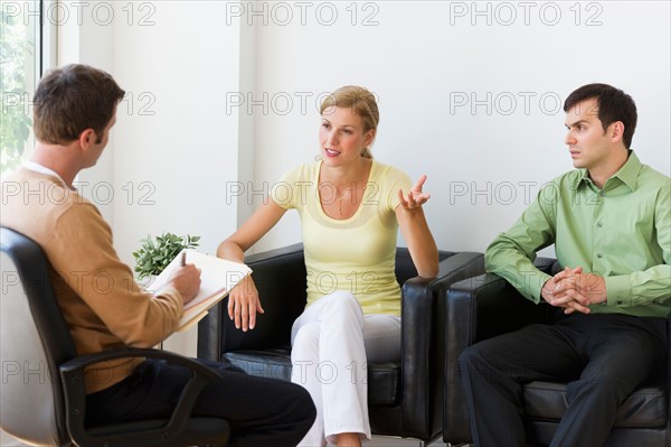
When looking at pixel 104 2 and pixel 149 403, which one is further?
pixel 104 2

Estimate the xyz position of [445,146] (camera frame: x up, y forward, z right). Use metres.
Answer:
(0.32, 3.91, 0.46)

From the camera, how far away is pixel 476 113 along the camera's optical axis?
12.6ft

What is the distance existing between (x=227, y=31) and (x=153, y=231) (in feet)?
3.13

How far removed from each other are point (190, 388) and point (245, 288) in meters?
0.97

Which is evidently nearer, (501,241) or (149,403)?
(149,403)

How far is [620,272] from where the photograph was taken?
3.15 meters

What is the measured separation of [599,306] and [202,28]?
205cm

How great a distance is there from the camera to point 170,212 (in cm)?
418

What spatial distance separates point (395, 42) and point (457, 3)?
31 centimetres

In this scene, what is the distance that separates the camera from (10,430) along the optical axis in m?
2.20

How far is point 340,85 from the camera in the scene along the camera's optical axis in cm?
404

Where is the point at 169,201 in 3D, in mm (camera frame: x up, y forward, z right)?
(100, 4176, -743)

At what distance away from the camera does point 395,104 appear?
397cm

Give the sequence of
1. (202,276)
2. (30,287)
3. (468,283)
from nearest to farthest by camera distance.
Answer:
(30,287)
(202,276)
(468,283)

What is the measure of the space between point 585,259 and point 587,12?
1028mm

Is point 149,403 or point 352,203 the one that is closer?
point 149,403

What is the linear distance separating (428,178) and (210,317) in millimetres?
1206

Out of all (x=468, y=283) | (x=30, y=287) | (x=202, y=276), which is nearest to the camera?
(x=30, y=287)

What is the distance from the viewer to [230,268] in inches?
98.0

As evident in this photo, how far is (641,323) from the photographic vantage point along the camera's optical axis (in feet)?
10.0

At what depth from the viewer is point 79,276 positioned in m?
2.01

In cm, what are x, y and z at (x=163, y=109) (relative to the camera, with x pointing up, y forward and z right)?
(51, 414, -76)
